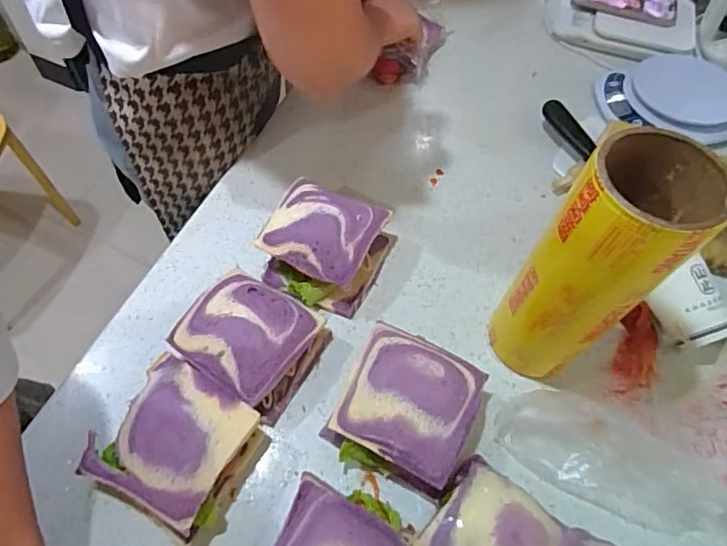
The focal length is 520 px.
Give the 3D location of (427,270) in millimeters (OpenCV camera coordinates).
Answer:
(72, -4, 602)

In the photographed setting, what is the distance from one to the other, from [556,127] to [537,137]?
0.089 feet

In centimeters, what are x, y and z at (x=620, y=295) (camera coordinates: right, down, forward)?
(18.4, 1.5, 39.3)

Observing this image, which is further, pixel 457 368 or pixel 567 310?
pixel 457 368

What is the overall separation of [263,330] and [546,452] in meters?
0.284

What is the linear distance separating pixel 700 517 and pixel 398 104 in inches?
22.10

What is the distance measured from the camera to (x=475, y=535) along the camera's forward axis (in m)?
0.427

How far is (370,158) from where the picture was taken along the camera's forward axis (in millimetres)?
676

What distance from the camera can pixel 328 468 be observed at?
48.7 cm

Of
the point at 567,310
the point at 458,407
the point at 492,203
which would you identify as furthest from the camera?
the point at 492,203

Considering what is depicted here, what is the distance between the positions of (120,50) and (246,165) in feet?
0.678

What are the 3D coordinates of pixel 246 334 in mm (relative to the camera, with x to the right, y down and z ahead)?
(-110, 57, 488)

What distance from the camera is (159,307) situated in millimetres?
555

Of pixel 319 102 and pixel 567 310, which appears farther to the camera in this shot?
pixel 319 102

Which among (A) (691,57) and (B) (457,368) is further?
(A) (691,57)

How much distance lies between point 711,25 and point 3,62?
2132 millimetres

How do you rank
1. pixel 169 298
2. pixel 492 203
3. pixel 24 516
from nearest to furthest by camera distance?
pixel 24 516 < pixel 169 298 < pixel 492 203

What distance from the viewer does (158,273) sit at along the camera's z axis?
0.575 metres

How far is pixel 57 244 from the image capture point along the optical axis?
4.803 ft

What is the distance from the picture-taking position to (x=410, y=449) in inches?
17.78

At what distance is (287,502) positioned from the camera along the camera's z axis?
1.548 feet

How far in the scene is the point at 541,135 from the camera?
713mm

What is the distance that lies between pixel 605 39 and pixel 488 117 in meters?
0.240
